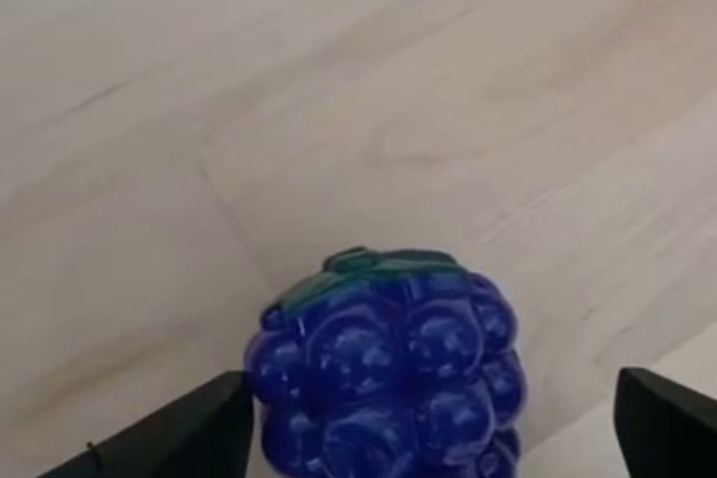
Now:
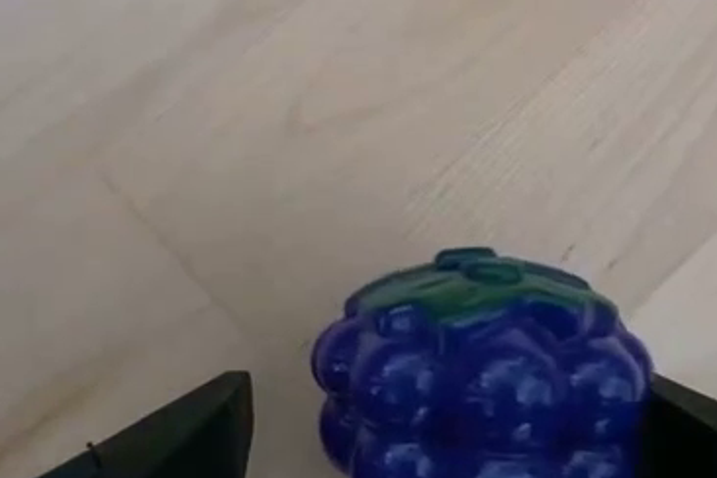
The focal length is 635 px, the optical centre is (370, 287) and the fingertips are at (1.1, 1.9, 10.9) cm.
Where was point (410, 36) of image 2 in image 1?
[487, 99]
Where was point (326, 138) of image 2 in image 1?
[398, 174]
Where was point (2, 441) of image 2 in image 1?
[48, 396]
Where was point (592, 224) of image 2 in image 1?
[615, 292]
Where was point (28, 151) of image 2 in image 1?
[137, 133]
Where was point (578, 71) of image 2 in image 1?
[626, 158]
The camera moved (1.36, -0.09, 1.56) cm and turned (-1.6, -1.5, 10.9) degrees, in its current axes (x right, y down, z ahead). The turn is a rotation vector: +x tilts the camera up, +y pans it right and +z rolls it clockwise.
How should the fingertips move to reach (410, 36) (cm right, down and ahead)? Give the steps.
Same point in image 1: (487, 99)
Lens distortion: small
Corrected for the turn = (487, 99) rotated by (1.6, 1.5, -10.9) degrees = (465, 58)
Disparity in x = 465 - 410 = 55 px
Pixels from centre = 465 - 370 = 95 px
Depth = (focal length * move right - pixels from centre * move ahead) / disparity = (635 * 1.36 - 95 * 1.56) / 55 = (863.6 - 148.2) / 55 = 715.4 / 55 = 13.0 cm
Right of the camera = (x - centre x) * depth / focal length = (410 - 370) * 13.0 / 635 = 0.8 cm
Down from the camera = (y - centre y) * depth / focal length = (36 - 287) * 13.0 / 635 = -5.1 cm
Offset = (right, down, depth) - fingertips = (0.8, -5.1, 13.0) - (1.1, 1.9, 10.9) = (-0.3, -7.0, 2.1) cm
Would the fingertips close on that exact spot? no
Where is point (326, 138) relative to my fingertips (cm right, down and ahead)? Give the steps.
Same point in image 1: (398, 174)
Lens distortion: small
Corrected for the turn = (398, 174) rotated by (1.6, 1.5, -10.9) degrees = (391, 151)
Disparity in x = 391 - 326 = 65 px
Pixels from centre = 391 - 370 = 21 px
Depth = (focal length * move right - pixels from centre * move ahead) / disparity = (635 * 1.36 - 21 * 1.56) / 65 = (863.6 - 32.76) / 65 = 830.84 / 65 = 12.8 cm
Right of the camera = (x - centre x) * depth / focal length = (326 - 370) * 12.8 / 635 = -0.9 cm
Down from the camera = (y - centre y) * depth / focal length = (138 - 287) * 12.8 / 635 = -3.0 cm
Offset = (right, down, depth) - fingertips = (-0.9, -3.0, 12.8) - (1.1, 1.9, 10.9) = (-2.0, -4.9, 1.9) cm
Would the fingertips close on that exact spot? no
